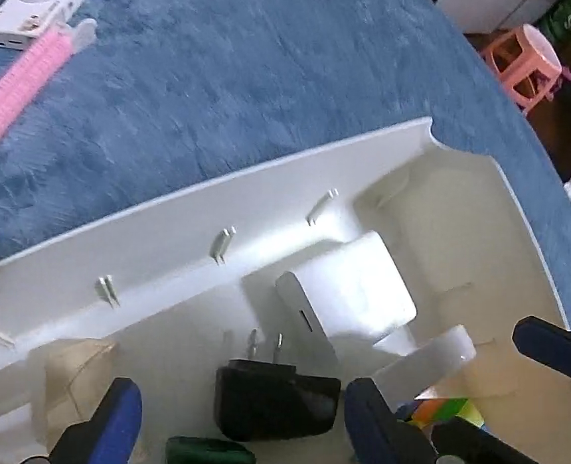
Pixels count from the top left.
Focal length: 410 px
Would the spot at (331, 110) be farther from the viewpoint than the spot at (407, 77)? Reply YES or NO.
NO

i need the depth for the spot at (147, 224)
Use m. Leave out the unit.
0.132

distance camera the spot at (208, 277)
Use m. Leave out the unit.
0.203

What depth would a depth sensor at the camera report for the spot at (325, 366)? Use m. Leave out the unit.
0.194

